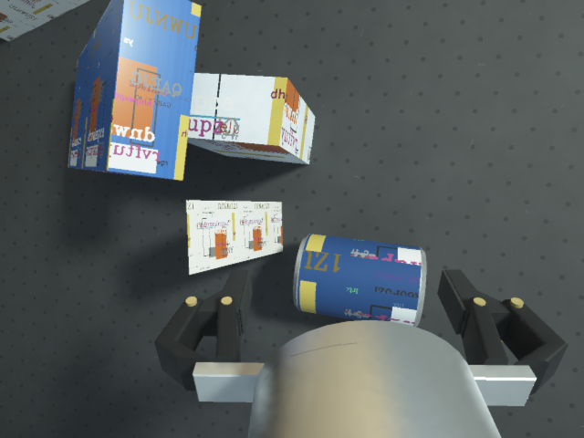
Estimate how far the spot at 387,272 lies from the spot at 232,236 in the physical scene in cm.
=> 13.3 centimetres
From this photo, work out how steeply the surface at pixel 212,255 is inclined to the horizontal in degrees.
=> 78 deg
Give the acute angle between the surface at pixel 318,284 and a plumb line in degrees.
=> 87 deg
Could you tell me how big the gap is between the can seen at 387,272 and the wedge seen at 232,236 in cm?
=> 3.0 centimetres
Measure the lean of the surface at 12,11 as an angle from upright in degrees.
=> 0 deg
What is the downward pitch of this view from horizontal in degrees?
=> 77 deg
